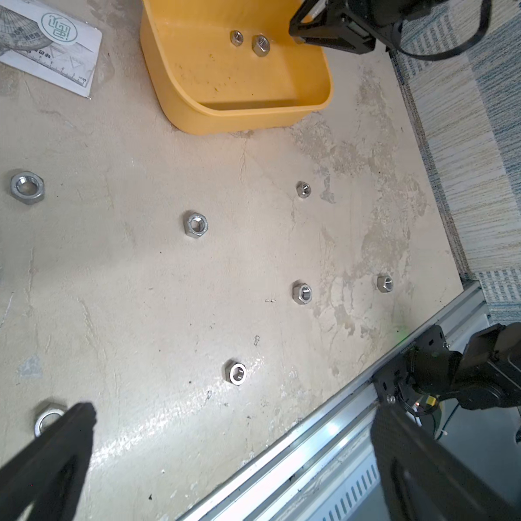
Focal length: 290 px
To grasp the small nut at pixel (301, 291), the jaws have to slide right.
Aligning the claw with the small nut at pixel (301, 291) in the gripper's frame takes 8.2 cm right and 12.9 cm down.
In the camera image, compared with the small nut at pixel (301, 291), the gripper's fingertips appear lower.
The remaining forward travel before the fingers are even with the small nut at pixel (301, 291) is 26.0 cm.
